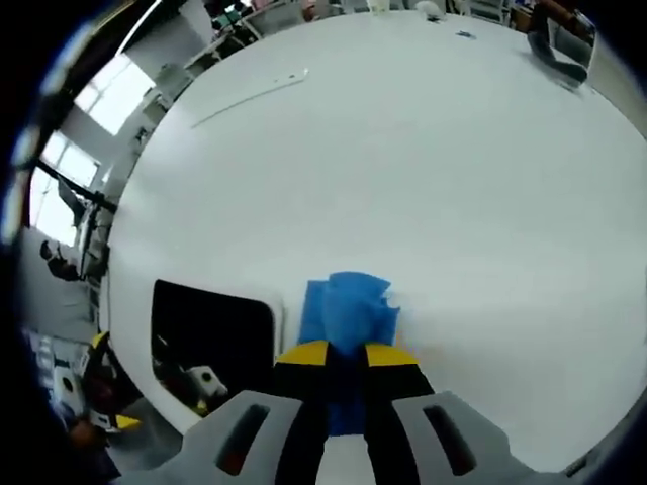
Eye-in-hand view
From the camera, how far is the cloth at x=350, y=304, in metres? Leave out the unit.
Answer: 0.106
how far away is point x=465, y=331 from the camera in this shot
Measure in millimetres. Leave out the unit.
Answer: 126
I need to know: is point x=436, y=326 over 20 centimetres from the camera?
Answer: no
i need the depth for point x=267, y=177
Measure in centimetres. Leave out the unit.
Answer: 21.7
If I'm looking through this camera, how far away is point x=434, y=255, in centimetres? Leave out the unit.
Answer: 14.9
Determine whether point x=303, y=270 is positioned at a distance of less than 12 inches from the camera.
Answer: yes
